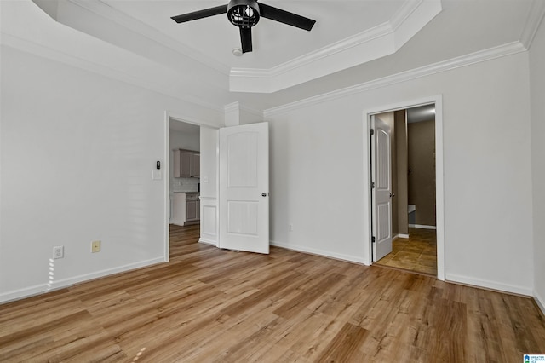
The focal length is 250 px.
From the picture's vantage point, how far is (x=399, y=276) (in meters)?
2.96

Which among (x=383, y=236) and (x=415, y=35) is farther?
(x=383, y=236)

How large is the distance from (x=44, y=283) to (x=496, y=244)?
4.64 meters

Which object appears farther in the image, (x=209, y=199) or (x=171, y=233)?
(x=171, y=233)

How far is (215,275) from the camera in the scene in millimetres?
3008

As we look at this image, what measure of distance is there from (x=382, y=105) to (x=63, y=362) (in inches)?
153

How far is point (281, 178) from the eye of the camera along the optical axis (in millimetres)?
4410

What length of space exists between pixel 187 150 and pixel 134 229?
4.12 meters

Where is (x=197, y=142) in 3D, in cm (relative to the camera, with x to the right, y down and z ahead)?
(-227, -117, 748)

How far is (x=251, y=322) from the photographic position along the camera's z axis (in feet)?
6.48

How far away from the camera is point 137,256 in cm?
324

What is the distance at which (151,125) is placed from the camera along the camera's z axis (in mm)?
3404

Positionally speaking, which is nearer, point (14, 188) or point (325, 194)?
point (14, 188)

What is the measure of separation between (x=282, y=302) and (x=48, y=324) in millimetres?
1899

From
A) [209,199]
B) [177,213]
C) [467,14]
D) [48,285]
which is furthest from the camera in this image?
[177,213]

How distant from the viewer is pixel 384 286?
266 cm

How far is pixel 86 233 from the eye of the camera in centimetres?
282

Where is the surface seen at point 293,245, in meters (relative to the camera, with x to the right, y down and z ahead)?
(0.35, 1.09, 4.21)

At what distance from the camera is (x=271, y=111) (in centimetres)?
455

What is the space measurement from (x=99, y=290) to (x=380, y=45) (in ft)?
12.9

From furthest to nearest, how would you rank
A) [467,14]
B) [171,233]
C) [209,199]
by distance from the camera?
[171,233] → [209,199] → [467,14]

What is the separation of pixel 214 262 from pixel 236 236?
2.25 feet

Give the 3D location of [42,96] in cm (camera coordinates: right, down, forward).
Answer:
(-235, -87, 253)
